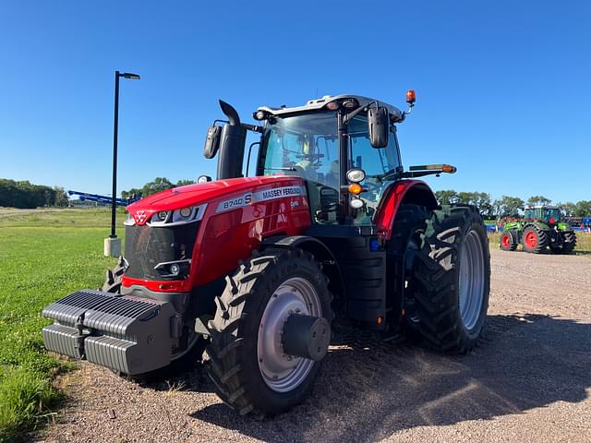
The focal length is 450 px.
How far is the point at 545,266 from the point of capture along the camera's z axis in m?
14.8

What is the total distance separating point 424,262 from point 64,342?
11.3ft

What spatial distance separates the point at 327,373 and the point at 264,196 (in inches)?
71.9

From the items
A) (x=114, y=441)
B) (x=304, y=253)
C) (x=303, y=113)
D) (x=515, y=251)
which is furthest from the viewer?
(x=515, y=251)

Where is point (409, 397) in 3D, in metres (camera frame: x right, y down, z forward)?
(0.98, 1.51, 3.83)

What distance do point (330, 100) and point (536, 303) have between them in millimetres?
6109

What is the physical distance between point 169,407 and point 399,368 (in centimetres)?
228

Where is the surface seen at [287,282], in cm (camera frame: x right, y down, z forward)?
(-6, 49, 356)

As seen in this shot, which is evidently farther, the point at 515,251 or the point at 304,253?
the point at 515,251

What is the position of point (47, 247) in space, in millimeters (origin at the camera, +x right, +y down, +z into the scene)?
(-10486, 1113, 18891)

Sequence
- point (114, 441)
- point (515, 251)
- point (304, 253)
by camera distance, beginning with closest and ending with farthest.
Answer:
1. point (114, 441)
2. point (304, 253)
3. point (515, 251)

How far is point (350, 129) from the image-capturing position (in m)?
4.91

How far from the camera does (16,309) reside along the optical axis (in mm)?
6684

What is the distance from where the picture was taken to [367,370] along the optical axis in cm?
443

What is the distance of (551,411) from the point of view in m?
3.63

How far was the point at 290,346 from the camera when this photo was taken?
342 cm

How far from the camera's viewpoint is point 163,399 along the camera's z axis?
12.1 ft

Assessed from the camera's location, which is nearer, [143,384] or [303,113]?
[143,384]

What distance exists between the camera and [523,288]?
32.8 feet

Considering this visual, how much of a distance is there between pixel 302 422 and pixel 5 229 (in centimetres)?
3906

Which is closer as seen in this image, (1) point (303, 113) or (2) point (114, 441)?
(2) point (114, 441)

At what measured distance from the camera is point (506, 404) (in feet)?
12.2

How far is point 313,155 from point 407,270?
1633 mm
